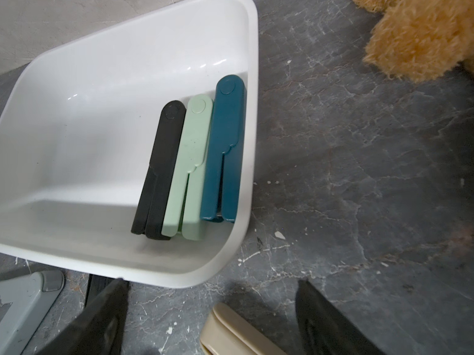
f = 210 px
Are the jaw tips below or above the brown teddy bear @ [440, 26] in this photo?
Below
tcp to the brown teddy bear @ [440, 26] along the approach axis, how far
8.5 cm
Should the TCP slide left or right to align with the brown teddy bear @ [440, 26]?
Right
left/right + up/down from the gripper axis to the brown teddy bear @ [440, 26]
13.5 cm right / 10.5 cm up
